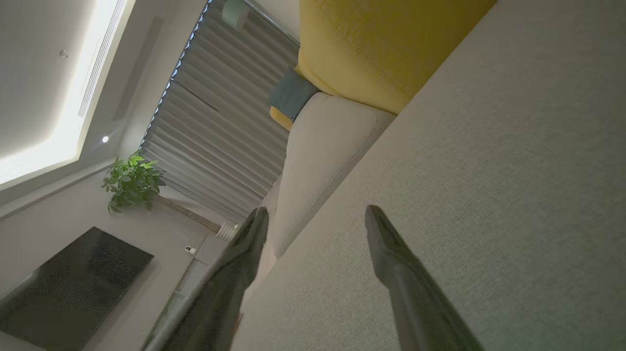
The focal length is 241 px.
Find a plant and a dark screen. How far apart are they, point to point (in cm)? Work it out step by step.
Plant: pixel (133, 182), depth ≈ 311.0 cm
Dark screen: pixel (74, 282), depth ≈ 208.3 cm
Gap across the image ≈ 98.2 cm
Depth gap = 311.0 - 208.3 = 102.7 cm
Total distance = √(gap across the image² + depth gap²) = √(98.2² + 102.7²) = 142.1 cm
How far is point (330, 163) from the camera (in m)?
0.697
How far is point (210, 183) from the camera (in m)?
4.073
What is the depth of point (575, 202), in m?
0.138
